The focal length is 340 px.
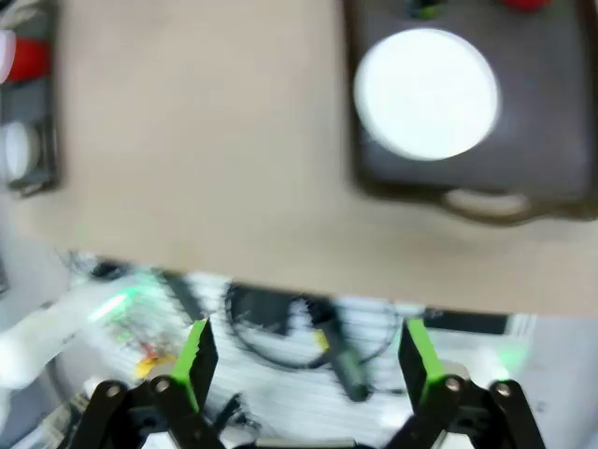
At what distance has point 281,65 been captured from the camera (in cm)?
34.0

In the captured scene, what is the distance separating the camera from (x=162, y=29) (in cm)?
36.7

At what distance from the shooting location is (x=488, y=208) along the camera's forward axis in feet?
1.020

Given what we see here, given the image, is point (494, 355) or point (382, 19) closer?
point (382, 19)

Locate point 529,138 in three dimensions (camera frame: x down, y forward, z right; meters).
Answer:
(-0.093, 0.277, 0.230)

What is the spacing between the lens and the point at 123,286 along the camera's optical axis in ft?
2.392

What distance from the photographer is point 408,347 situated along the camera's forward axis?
12.5 cm

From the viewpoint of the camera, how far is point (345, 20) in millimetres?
283

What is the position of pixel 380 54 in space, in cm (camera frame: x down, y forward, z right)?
(-14.9, 25.5, 6.8)

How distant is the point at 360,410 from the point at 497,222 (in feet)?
1.630

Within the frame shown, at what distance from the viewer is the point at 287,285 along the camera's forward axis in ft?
1.366

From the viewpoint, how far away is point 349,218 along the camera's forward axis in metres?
0.367

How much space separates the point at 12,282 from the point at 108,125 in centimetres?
353.2

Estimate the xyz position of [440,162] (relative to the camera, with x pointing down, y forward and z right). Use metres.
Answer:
(-0.069, 0.316, 0.141)

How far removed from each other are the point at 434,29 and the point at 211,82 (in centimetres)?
25.8

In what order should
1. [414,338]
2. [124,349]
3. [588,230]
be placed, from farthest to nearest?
1. [124,349]
2. [588,230]
3. [414,338]

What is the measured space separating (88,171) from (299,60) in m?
0.390

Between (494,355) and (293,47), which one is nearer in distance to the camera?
(293,47)

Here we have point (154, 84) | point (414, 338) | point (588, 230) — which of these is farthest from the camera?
point (154, 84)

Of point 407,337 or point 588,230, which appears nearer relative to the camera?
point 407,337

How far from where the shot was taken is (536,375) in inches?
22.89

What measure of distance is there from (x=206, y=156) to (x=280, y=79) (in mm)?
131

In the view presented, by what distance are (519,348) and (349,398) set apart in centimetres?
30.8
